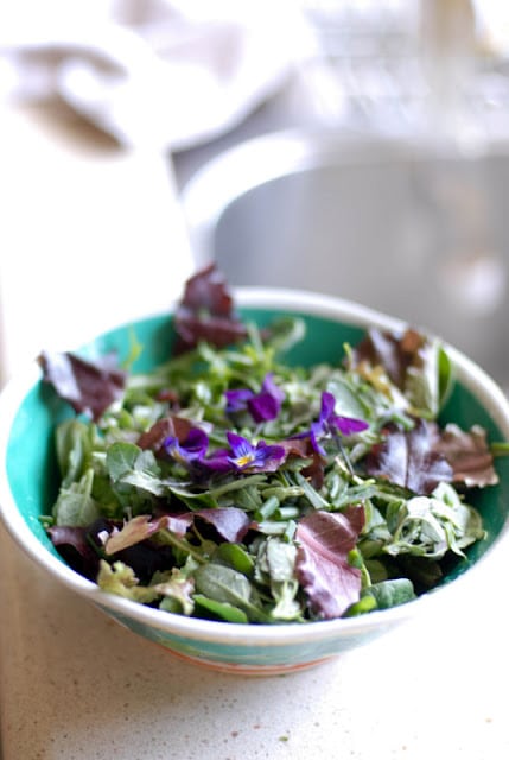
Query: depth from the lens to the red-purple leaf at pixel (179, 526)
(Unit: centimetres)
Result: about 60.1 centimetres
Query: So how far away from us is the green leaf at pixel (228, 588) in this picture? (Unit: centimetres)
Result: about 59.1 centimetres
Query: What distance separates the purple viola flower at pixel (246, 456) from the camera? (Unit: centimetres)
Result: about 62.8 centimetres
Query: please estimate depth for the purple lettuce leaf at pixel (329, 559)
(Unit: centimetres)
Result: about 59.9 centimetres
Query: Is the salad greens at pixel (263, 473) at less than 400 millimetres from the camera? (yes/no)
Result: no
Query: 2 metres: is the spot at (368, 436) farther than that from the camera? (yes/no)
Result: no
